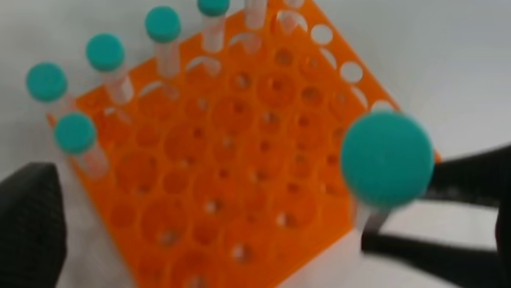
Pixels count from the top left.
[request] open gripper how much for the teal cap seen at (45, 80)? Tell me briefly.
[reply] About 2.2 cm.
